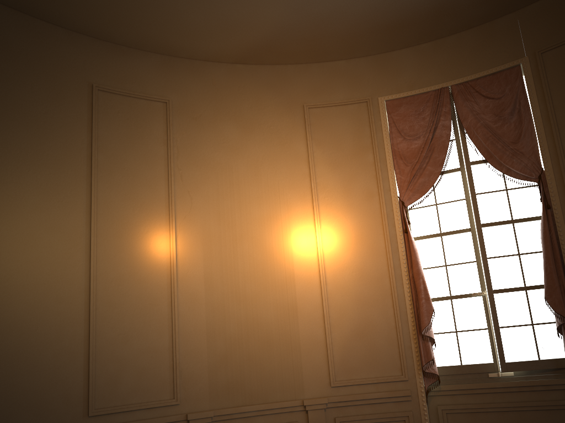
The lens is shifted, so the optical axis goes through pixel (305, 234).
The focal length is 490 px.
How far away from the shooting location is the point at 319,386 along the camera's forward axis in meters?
4.42

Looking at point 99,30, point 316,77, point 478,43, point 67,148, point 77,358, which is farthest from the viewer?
point 316,77

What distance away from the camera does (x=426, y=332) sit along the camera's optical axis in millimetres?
4283

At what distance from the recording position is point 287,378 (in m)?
4.41

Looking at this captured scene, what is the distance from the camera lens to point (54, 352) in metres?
3.68

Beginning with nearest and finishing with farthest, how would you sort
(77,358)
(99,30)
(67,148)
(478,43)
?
(77,358) < (67,148) < (99,30) < (478,43)

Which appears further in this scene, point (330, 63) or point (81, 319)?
point (330, 63)

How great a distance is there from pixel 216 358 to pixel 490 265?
2608mm

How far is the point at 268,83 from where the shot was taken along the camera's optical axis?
200 inches

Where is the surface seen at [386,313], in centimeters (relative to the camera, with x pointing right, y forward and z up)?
(76, 455, -74)

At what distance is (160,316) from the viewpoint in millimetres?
4193

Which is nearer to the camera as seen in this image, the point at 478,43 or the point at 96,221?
the point at 96,221

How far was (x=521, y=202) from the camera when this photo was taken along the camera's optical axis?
14.9ft

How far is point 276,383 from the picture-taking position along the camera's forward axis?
4.38 meters

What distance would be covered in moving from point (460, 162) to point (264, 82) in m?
2.17

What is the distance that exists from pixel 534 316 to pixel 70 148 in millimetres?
4254

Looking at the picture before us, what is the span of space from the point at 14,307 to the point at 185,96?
2450 millimetres

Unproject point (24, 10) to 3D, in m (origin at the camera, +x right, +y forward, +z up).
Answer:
(-2.34, 4.07, 1.86)

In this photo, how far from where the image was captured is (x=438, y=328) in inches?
184

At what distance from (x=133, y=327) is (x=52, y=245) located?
0.91 meters

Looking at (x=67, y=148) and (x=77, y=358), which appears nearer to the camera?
(x=77, y=358)

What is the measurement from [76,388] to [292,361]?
5.85ft

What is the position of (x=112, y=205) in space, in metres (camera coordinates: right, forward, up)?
(-1.66, 4.21, 0.24)
